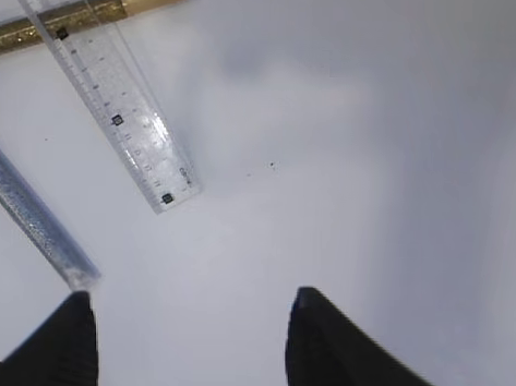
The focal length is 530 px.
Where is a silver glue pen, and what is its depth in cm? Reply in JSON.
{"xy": [11, 190], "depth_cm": 29.6}
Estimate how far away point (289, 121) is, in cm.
27.5
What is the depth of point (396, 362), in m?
0.087
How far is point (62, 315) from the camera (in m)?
0.101
